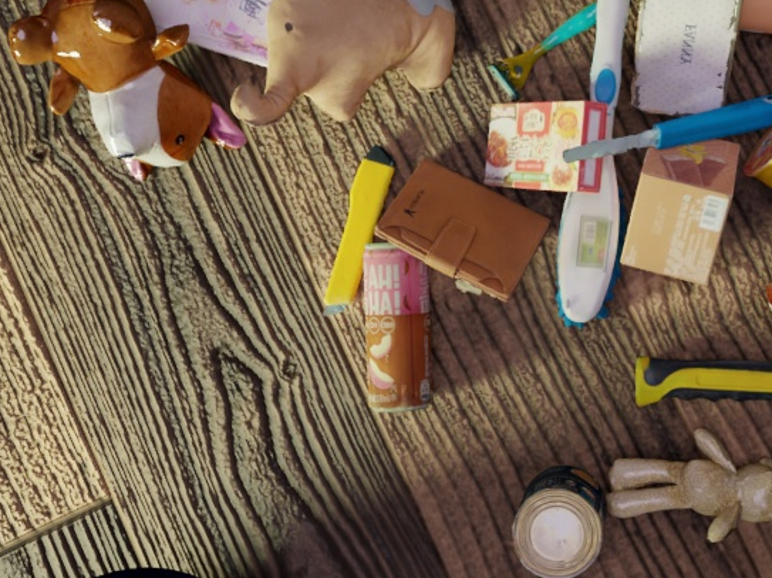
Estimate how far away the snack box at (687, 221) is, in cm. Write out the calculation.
Edge pixels: (717, 139), (682, 280)
Physical span parallel to the image plane ≈ 12.4 cm
Apparent span = sqrt((717 - 682)^2 + (280 - 139)^2) = 145 px
Focal length ≈ 1300 px
Depth = focal length * physical span / apparent span = 1300 * 12.4 / 145 = 111.2 cm
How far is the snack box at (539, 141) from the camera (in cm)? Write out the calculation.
Edge pixels: (487, 135), (609, 135)
Physical span parallel to the image plane ≈ 10.4 cm
Apparent span = 609 - 487 = 122 px
Depth = focal length * physical span / apparent span = 1300 * 10.4 / 122 = 110.8 cm
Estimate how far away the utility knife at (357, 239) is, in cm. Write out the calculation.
Edge pixels: (382, 147), (330, 314)
Physical span parallel to the image plane ≈ 15.9 cm
Apparent span = sqrt((382 - 330)^2 + (314 - 147)^2) = 175 px
Depth = focal length * physical span / apparent span = 1300 * 15.9 / 175 = 118.1 cm
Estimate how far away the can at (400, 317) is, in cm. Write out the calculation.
Edge pixels: (394, 246), (396, 412)
Physical span parallel to the image plane ≈ 14.7 cm
Apparent span = sqrt((396 - 394)^2 + (412 - 246)^2) = 166 px
Depth = focal length * physical span / apparent span = 1300 * 14.7 / 166 = 115.1 cm
